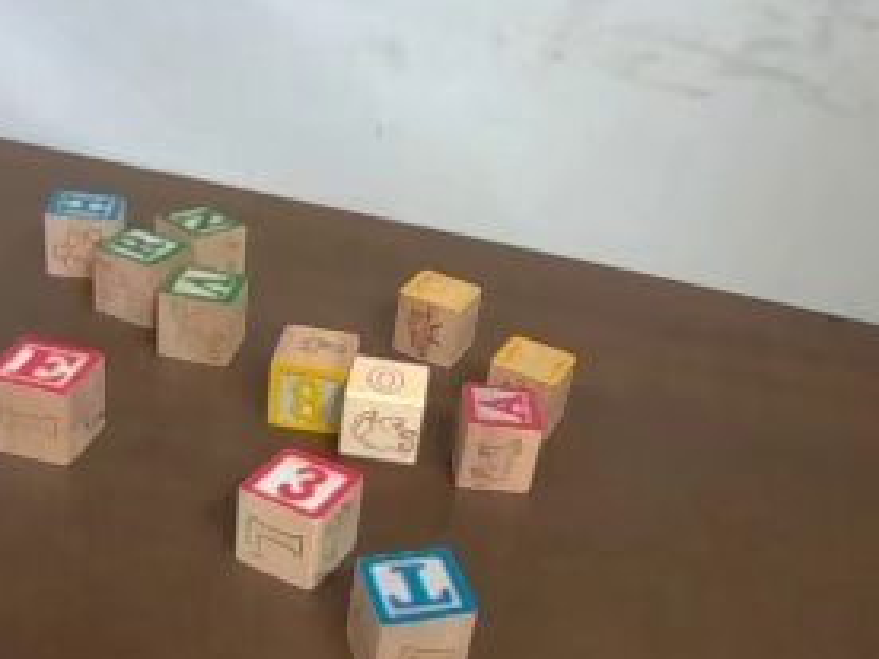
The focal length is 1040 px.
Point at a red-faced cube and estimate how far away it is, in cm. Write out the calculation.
Location: (42, 383)
Endpoints: (42, 339), (42, 460)
Size in the image = 460 − 339 = 121 px
True size ≈ 4.3 cm
Distance from the camera = focal length × true size / size in the image = 1040 × 4.3 / 121 = 37.0 cm
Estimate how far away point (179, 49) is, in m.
0.566
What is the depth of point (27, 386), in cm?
35.0
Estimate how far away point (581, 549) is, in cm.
39.3
